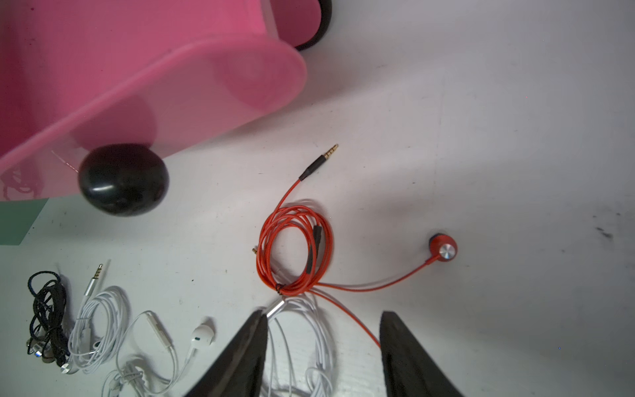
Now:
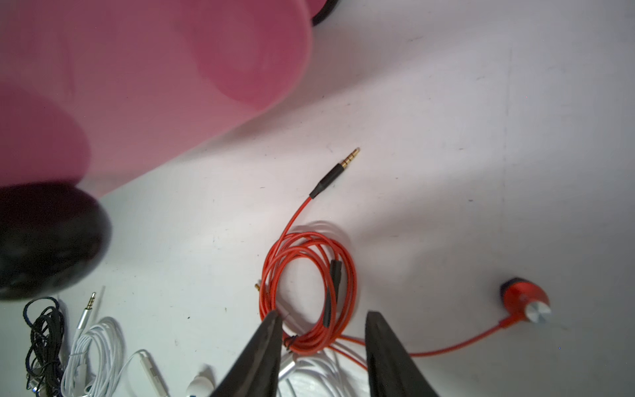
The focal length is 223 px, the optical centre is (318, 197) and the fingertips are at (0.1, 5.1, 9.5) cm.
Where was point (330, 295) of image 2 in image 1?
[312, 253]
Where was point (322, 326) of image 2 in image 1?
[304, 275]
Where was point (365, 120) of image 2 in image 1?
[343, 123]
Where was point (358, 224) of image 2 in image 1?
[335, 200]
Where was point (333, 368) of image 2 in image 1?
[312, 306]
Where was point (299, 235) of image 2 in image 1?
[289, 208]
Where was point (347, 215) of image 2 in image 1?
[327, 194]
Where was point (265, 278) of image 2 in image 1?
[261, 244]
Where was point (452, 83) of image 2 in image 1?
[405, 100]
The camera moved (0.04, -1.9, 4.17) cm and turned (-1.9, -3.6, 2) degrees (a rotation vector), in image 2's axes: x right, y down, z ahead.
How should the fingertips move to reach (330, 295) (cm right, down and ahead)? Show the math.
Match in image 1: (312, 253)
Lens distortion: small
Corrected for the turn = (312, 253) rotated by (1.9, 3.6, -2) degrees = (328, 245)
Parallax in y = 245 - 295 = -50 px
Pixels from centre = 245 - 197 = 48 px
Depth = (focal length · move down - pixels from centre · move ahead) / parallax = (223 · (-1.9) - 48 · 4.17) / (-50) = (-423.7 - 200.16) / (-50) = -623.86 / (-50) = 12.5 cm
Right of the camera ≈ 0.7 cm
Down from the camera ≈ 5.1 cm
From the fingertips = (right, down, depth) - fingertips = (0.7, 5.1, 12.5) - (0.1, 5.1, 9.5) = (0.6, 0.0, 3.0) cm
Would the fingertips close on that exact spot? no
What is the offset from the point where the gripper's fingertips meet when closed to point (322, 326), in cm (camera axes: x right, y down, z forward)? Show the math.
Match in image 1: (304, 275)
Lens distortion: small
Corrected for the turn = (304, 275) rotated by (1.9, 3.6, -2) degrees = (321, 267)
Parallax in y = 267 - 326 = -59 px
Pixels from centre = 267 - 197 = 70 px
Depth = (focal length · move down - pixels from centre · move ahead) / parallax = (223 · (-1.9) - 70 · 4.17) / (-59) = (-423.7 - 291.9) / (-59) = -715.6 / (-59) = 12.1 cm
Right of the camera ≈ 0.2 cm
Down from the camera ≈ 6.5 cm
From the fingertips = (right, down, depth) - fingertips = (0.2, 6.5, 12.1) - (0.1, 5.1, 9.5) = (0.1, 1.4, 2.6) cm
Would the fingertips close on that exact spot? no
